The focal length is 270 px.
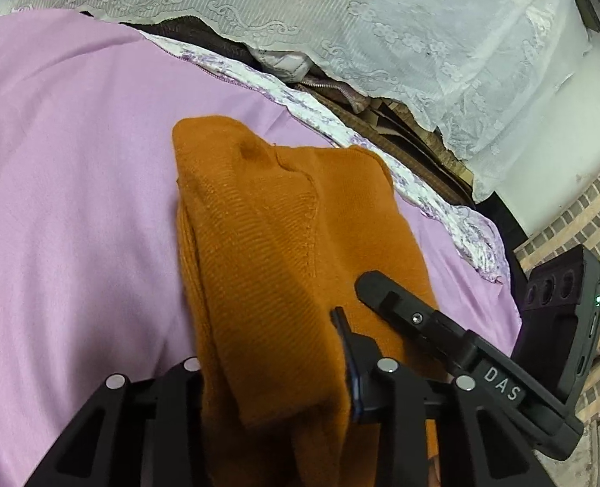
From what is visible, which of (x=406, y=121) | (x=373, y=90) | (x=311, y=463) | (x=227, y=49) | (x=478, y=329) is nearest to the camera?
(x=311, y=463)

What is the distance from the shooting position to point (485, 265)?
1.619 feet

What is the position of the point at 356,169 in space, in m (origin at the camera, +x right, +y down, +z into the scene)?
(0.038, -0.050, 0.171)

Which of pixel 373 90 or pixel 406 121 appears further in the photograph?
pixel 406 121

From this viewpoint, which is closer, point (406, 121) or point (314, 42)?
point (314, 42)

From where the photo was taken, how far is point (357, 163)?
0.572 feet

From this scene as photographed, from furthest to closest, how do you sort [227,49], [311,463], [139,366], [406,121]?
[406,121] → [227,49] → [139,366] → [311,463]

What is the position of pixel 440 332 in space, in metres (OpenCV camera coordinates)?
(0.063, 0.039, 0.101)

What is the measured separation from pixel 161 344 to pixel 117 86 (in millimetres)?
238

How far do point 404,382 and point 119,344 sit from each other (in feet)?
0.355

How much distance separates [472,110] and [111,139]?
719mm

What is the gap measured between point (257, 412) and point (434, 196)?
1.739 ft

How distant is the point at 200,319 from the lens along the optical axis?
0.260ft

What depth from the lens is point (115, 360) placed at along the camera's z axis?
81 millimetres

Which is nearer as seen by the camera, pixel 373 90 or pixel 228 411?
pixel 228 411

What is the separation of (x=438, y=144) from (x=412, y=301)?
64.4 cm

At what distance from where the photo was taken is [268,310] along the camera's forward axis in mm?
76

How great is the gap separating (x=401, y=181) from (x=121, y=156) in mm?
374

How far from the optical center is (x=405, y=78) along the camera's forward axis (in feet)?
1.464

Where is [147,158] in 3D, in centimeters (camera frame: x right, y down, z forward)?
(-10.8, -6.2, 16.0)

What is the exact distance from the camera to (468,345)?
8.7cm

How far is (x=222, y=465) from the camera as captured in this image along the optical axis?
0.211ft

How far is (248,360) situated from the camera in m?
0.071
